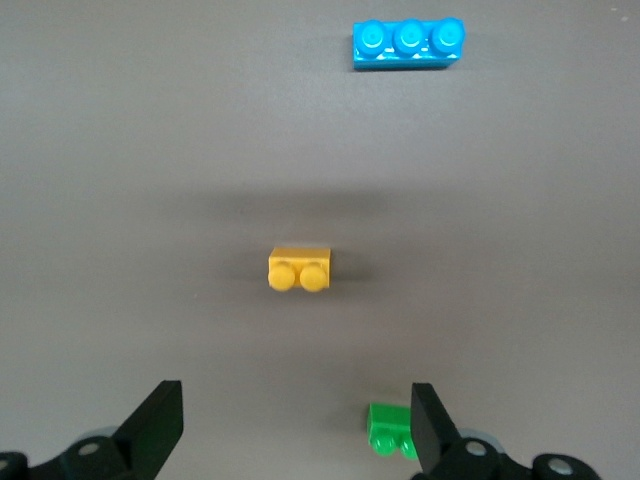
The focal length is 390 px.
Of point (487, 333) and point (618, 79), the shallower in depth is point (618, 79).
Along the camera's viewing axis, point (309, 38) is 37.0 centimeters out.
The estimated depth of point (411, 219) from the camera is 41.5 centimeters.
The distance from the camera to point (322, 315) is 45.0 centimeters.
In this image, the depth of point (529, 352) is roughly 45.3 centimeters.
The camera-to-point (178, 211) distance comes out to 42.2 centimeters.
